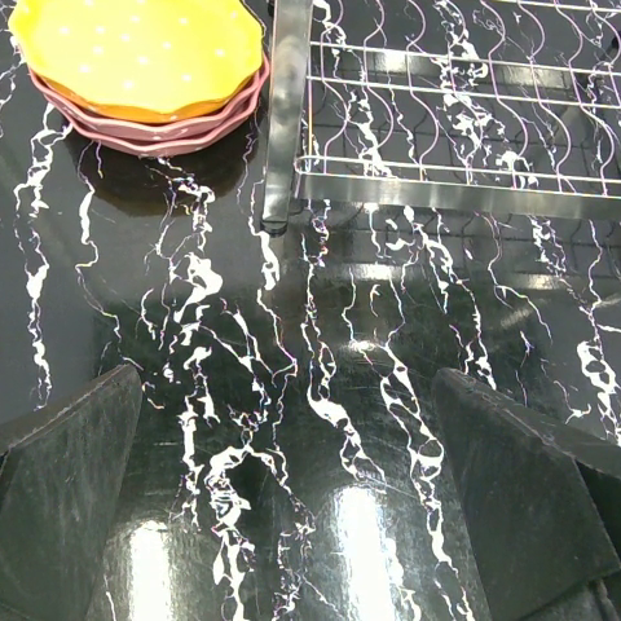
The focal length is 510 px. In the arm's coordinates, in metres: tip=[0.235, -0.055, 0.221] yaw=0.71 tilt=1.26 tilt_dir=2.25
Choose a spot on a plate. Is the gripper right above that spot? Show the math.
Plate: pixel (146, 61)
Spot straight below the gripper: (264, 463)
Gap right in the picture ≈ -0.108 m
Gap up in the picture ≈ 0.307 m
Picture right, in the arm's axes = (cos(yaw), sin(yaw)) = (cos(0.71), sin(0.71)) = (0.758, 0.652)
Picture up, in the arm's axes = (-sin(yaw), cos(yaw)) = (-0.652, 0.758)
Move = gap right × picture right + gap up × picture up = -0.108 × (0.758, 0.652) + 0.307 × (-0.652, 0.758) = (-0.282, 0.162) m
New position = tip + move = (0.235, -0.055) + (-0.282, 0.162) = (-0.047, 0.107) m
Distance to move = √((-0.282)² + 0.162²) = 0.325 m
Lined up (within 0.02 m)? 0.325 ≥ 0.02, so no
